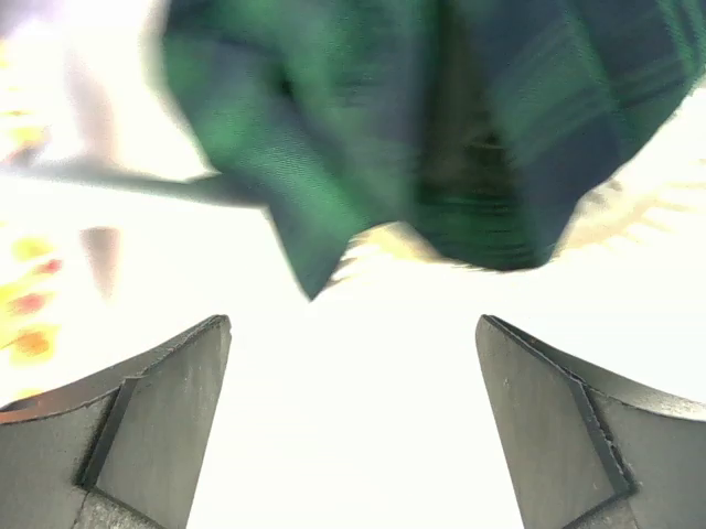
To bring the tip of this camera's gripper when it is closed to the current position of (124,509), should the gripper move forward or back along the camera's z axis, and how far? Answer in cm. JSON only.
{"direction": "back", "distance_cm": 6.8}

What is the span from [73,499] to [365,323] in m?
0.270

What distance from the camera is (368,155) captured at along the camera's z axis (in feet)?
0.660

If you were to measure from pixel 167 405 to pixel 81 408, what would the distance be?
2.9cm

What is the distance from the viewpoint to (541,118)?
17.1cm

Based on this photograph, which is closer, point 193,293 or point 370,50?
point 370,50

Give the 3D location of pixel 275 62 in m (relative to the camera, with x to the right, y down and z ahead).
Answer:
(-0.043, -0.109, 0.227)

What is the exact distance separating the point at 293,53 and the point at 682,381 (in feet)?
0.922

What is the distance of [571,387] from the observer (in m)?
0.085

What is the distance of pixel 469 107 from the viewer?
183mm

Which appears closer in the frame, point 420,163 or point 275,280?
point 420,163

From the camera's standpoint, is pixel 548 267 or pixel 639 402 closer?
pixel 639 402

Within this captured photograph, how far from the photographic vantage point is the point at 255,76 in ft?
0.764

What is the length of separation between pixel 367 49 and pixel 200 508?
0.443m

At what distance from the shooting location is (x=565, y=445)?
88mm

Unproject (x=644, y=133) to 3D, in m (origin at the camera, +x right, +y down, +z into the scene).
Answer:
(0.110, -0.052, 0.163)

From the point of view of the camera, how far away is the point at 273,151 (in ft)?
0.755

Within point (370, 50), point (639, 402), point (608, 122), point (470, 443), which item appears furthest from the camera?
point (470, 443)

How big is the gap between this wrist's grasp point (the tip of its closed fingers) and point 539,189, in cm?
10.1

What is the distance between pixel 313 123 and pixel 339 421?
23.6 cm

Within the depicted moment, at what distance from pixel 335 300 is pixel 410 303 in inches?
2.44

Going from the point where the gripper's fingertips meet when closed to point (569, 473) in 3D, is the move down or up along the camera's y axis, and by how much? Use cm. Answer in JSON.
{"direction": "down", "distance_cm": 2.2}

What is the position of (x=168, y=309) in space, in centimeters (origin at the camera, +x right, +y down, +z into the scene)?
(-18.5, 3.9, 42.1)

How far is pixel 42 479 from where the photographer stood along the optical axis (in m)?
0.061

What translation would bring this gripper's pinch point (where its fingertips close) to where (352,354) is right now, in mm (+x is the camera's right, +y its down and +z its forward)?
(-2, 47, 190)

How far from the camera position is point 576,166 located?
174 mm

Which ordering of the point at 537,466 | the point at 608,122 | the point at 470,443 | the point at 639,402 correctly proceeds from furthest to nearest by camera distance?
the point at 470,443
the point at 608,122
the point at 537,466
the point at 639,402
